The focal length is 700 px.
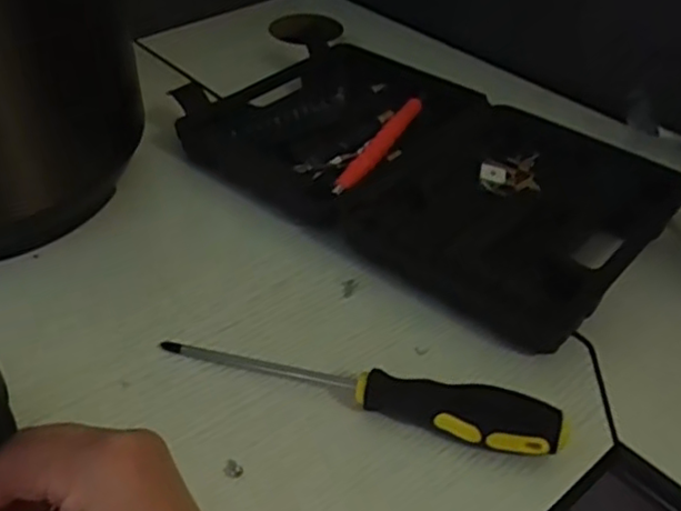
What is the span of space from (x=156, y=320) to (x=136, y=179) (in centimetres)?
15.3

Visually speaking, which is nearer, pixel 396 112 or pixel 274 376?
pixel 274 376

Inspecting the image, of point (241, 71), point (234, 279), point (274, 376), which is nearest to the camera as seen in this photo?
point (274, 376)

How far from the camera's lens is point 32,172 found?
0.473 metres

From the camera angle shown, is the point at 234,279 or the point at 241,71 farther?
the point at 241,71

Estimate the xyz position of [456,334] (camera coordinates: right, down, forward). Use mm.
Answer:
(69, 48, 426)

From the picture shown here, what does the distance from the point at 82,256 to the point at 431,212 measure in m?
0.243

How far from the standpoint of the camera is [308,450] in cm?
36.3

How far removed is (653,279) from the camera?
45.6cm

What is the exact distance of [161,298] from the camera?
44.4 centimetres

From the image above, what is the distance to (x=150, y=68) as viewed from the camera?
680 millimetres

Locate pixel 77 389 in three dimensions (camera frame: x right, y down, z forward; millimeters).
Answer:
(-148, 75, 388)

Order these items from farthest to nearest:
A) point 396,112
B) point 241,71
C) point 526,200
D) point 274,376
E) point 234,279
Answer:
point 241,71 → point 396,112 → point 526,200 → point 234,279 → point 274,376

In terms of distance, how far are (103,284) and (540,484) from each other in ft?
0.944

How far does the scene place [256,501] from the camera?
1.107 ft

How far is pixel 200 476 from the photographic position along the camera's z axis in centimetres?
34.7

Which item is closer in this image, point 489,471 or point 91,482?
point 91,482

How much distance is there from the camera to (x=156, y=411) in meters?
0.377

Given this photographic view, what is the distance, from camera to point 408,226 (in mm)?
475

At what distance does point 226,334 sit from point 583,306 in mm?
215

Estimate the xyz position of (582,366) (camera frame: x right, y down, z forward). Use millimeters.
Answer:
(142, 65, 418)

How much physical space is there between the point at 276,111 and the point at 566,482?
0.356 meters

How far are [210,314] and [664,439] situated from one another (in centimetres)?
26.6
